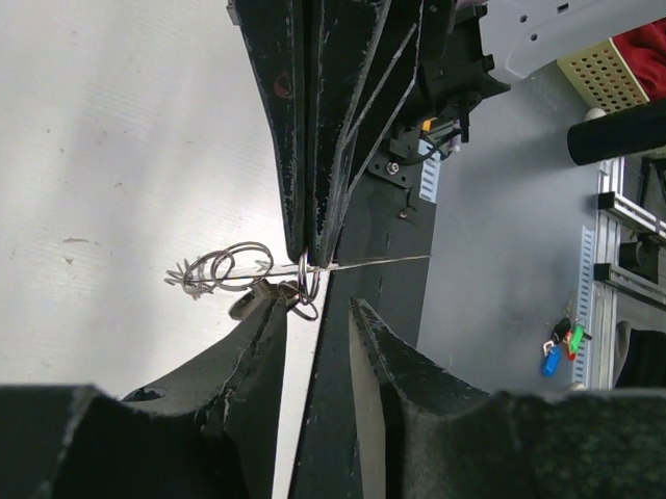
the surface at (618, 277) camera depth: 76.3cm.
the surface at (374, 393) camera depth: 8.0cm.
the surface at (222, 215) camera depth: 41.0cm.
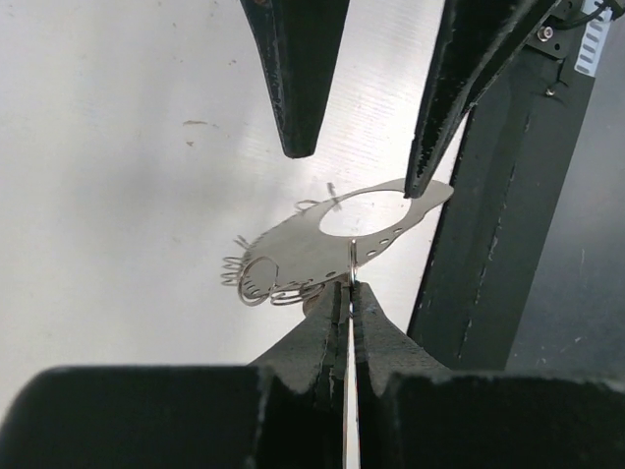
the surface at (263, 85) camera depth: 35.0cm.
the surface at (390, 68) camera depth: 36.7cm.
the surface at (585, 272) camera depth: 45.9cm.
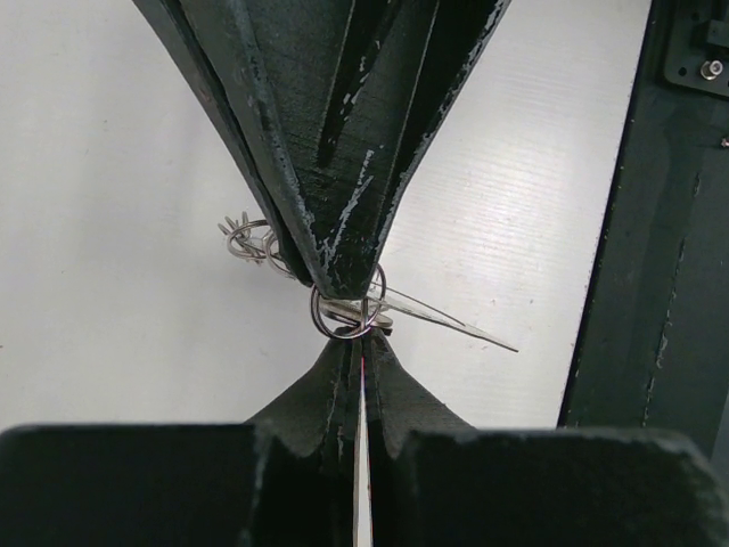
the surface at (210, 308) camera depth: 35.1cm.
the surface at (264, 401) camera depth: 36.1cm.
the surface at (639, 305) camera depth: 37.7cm.
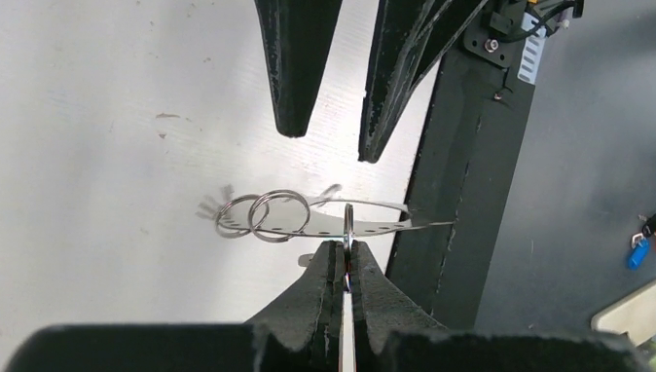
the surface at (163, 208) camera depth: 35.1cm.
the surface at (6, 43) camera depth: 30.7cm.
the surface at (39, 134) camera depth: 31.8cm.
